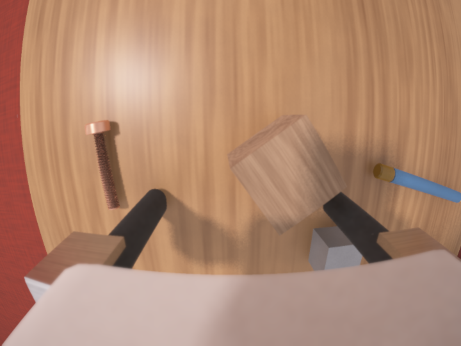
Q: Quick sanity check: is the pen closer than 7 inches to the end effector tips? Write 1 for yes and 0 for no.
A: 1
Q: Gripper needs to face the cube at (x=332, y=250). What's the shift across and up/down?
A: 2 inches to the right / 1 inch down.
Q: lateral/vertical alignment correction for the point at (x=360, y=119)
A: 3 inches to the right / 2 inches up.
